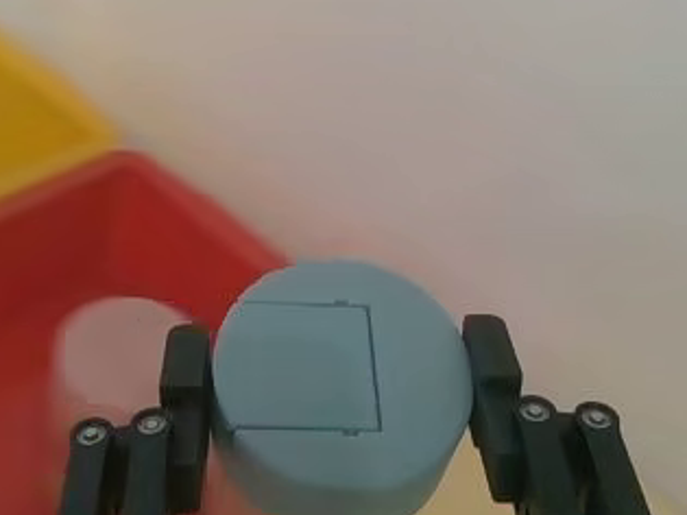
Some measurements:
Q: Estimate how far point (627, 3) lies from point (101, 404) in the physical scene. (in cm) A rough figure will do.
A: 22
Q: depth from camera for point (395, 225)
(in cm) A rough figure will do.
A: 42
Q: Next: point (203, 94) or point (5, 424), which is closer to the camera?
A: point (5, 424)
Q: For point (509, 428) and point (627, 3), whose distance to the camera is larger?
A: point (627, 3)
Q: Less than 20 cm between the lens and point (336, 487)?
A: yes
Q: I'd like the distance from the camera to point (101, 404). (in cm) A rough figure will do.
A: 26
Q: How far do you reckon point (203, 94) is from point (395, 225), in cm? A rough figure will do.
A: 14
